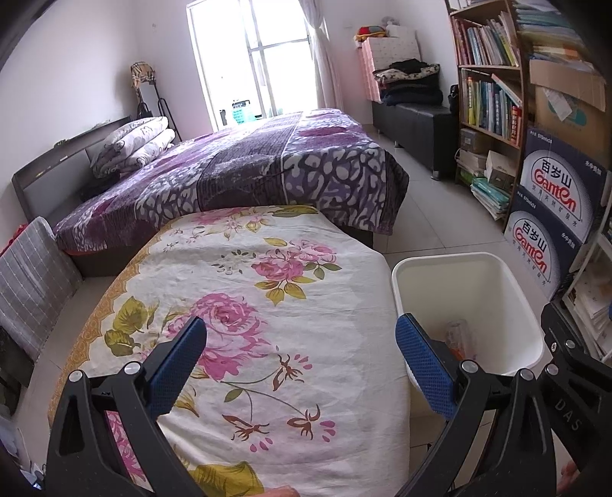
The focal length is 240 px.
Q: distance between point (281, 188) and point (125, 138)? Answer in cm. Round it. 152 centimeters.
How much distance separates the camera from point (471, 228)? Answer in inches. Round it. 30 inches.
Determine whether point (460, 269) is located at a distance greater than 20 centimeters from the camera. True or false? True.
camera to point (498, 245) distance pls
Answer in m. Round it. 0.67 meters.
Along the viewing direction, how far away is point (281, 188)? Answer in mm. 595 millimeters.
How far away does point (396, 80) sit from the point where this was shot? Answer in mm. 1282 millimeters.
